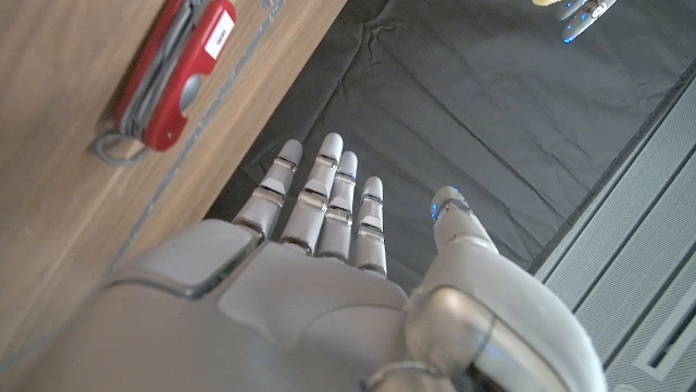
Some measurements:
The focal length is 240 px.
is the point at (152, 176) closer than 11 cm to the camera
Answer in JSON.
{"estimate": false}
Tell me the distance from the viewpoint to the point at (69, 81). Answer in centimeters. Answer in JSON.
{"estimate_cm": 13.5}
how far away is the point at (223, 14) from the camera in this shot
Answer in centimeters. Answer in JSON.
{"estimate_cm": 16.8}
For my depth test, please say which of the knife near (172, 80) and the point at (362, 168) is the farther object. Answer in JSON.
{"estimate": "point at (362, 168)"}
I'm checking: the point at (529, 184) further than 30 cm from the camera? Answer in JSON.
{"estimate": true}
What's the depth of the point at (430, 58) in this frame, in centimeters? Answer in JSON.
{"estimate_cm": 57.9}
